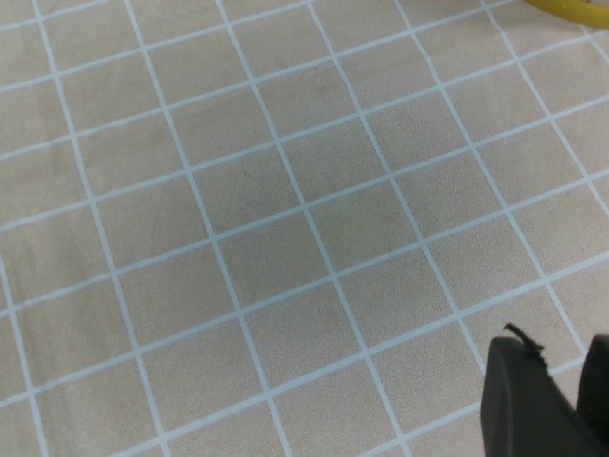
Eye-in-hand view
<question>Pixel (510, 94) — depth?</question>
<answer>31.0 cm</answer>
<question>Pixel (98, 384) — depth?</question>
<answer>25.8 cm</answer>
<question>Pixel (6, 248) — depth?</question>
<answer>28.0 cm</answer>
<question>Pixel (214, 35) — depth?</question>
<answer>32.4 cm</answer>
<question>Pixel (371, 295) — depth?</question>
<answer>27.1 cm</answer>
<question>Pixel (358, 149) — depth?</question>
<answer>29.9 cm</answer>
